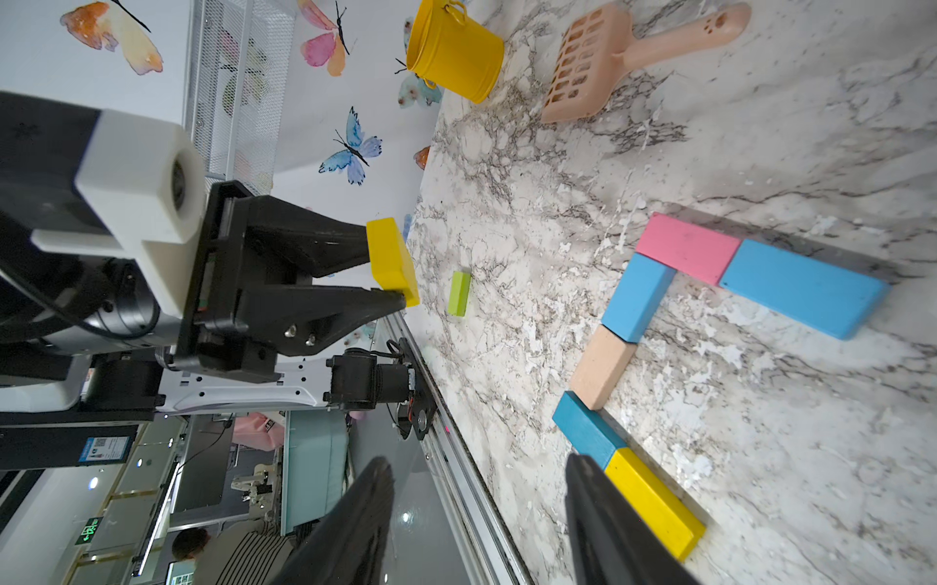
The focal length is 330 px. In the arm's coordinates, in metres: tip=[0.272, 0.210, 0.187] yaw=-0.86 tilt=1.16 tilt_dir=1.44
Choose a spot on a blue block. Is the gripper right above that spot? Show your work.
Blue block: pixel (824, 295)
Where the gripper would land: (736, 437)
Gap right in the image ≈ 0.054 m
Gap up in the image ≈ 0.066 m
Image right, in the arm's axes = (cos(yaw), sin(yaw)) = (cos(-0.86), sin(-0.86)) = (0.652, -0.758)
Image up, in the arm's axes = (-sin(yaw), cos(yaw)) = (0.758, 0.652)
Move = gap right × image right + gap up × image up = 0.054 × (0.652, -0.758) + 0.066 × (0.758, 0.652) = (0.085, 0.002) m
New position = tip + move = (0.272, 0.210) + (0.085, 0.002) = (0.357, 0.212) m
Distance to move = √(0.085² + 0.002²) = 0.085 m
Lined up (within 0.02 m)? 0.085 ≥ 0.02, so no
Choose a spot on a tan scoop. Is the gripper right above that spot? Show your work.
Tan scoop: pixel (600, 51)
Where the gripper would land: (736, 437)
Gap right in the image ≈ -0.036 m
Gap up in the image ≈ 0.292 m
Image right, in the arm's axes = (cos(yaw), sin(yaw)) = (cos(-0.86), sin(-0.86)) = (0.652, -0.758)
Image up, in the arm's axes = (-sin(yaw), cos(yaw)) = (0.758, 0.652)
Move = gap right × image right + gap up × image up = -0.036 × (0.652, -0.758) + 0.292 × (0.758, 0.652) = (0.198, 0.218) m
New position = tip + move = (0.272, 0.210) + (0.198, 0.218) = (0.470, 0.428) m
Distance to move = √(0.198² + 0.218²) = 0.294 m
Lined up (within 0.02 m)? 0.294 ≥ 0.02, so no
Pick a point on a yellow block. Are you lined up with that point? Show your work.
Yellow block: pixel (662, 510)
Where the gripper would land: (736, 437)
Gap right in the image ≈ -0.043 m
Gap up in the image ≈ -0.044 m
Image right, in the arm's axes = (cos(yaw), sin(yaw)) = (cos(-0.86), sin(-0.86)) = (0.652, -0.758)
Image up, in the arm's axes = (-sin(yaw), cos(yaw)) = (0.758, 0.652)
Move = gap right × image right + gap up × image up = -0.043 × (0.652, -0.758) + (-0.044) × (0.758, 0.652) = (-0.061, 0.004) m
New position = tip + move = (0.272, 0.210) + (-0.061, 0.004) = (0.211, 0.214) m
Distance to move = √((-0.061)² + 0.004²) = 0.061 m
Lined up (within 0.02 m)? 0.061 ≥ 0.02, so no
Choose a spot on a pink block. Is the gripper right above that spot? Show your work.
Pink block: pixel (698, 250)
Where the gripper would land: (736, 437)
Gap right in the image ≈ 0.005 m (as if seen from straight overhead; perspective puts the point's pixel left of the landing spot)
Gap up in the image ≈ 0.105 m
Image right, in the arm's axes = (cos(yaw), sin(yaw)) = (cos(-0.86), sin(-0.86)) = (0.652, -0.758)
Image up, in the arm's axes = (-sin(yaw), cos(yaw)) = (0.758, 0.652)
Move = gap right × image right + gap up × image up = 0.005 × (0.652, -0.758) + 0.105 × (0.758, 0.652) = (0.083, 0.065) m
New position = tip + move = (0.272, 0.210) + (0.083, 0.065) = (0.355, 0.275) m
Distance to move = √(0.083² + 0.065²) = 0.105 m
Lined up (within 0.02 m)? 0.105 ≥ 0.02, so no
